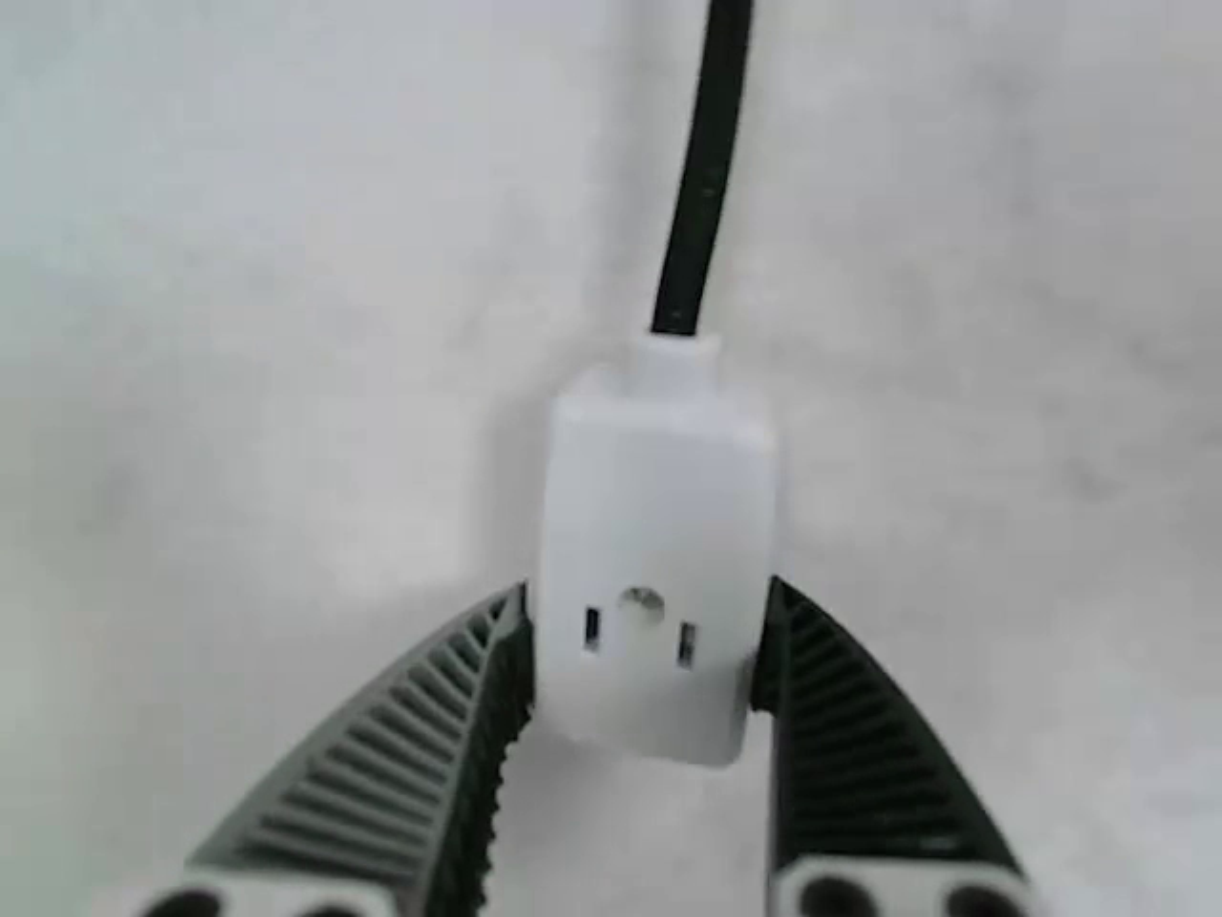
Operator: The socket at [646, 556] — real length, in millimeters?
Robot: I'd say 56 mm.
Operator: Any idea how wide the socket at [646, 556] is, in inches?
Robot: roughly 1.2 in
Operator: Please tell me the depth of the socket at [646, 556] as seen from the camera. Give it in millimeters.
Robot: Approximately 109 mm.
